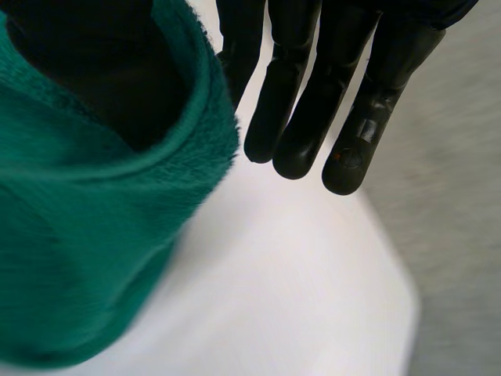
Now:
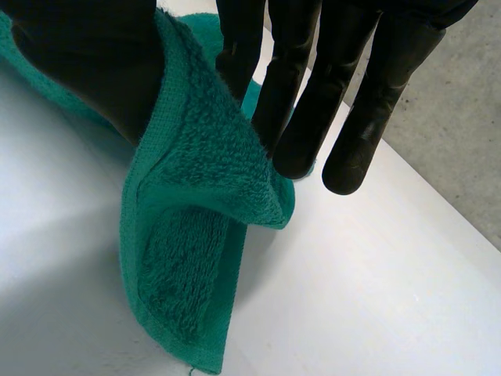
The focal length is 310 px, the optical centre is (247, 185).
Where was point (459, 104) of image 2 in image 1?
[399, 106]
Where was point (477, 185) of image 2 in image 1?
[395, 180]
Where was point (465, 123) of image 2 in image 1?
[399, 124]
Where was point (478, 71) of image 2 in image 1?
[421, 80]
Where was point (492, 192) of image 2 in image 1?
[405, 189]
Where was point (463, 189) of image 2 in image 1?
[384, 181]
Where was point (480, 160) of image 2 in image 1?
[402, 160]
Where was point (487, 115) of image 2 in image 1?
[417, 121]
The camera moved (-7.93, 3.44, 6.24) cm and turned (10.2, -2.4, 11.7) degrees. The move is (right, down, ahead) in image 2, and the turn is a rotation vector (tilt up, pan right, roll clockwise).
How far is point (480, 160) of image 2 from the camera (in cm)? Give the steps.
Same point in image 1: (402, 160)
Lens distortion: small
Corrected for the turn = (402, 160) rotated by (-10.2, 2.4, -11.7) degrees = (414, 182)
Shift in x = 414 - 480 = -66 px
Pixels from centre = 414 - 247 = 167 px
Depth = (focal length * move right - pixels from centre * move ahead) / shift = (310 * (-7.93) - 167 * 6.24) / (-66) = (-2458.3 - 1042.08) / (-66) = -3500.38 / (-66) = 53.0 cm
